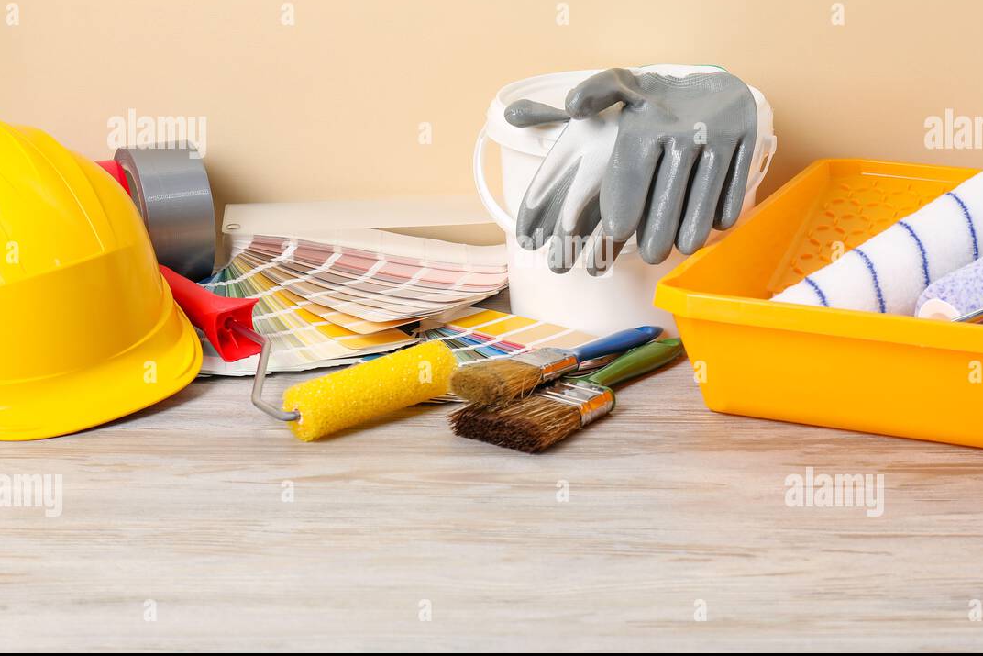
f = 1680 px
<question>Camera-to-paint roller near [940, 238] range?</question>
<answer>About 1.37 meters.</answer>
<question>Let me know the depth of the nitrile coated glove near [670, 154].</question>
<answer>About 1.37 meters.</answer>
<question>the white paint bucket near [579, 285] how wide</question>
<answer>About 0.23 meters.</answer>
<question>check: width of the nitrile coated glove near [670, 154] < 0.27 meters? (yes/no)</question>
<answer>Yes.</answer>
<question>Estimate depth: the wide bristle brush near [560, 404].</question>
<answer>About 1.33 meters.</answer>
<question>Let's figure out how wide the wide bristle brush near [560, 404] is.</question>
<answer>About 0.04 meters.</answer>
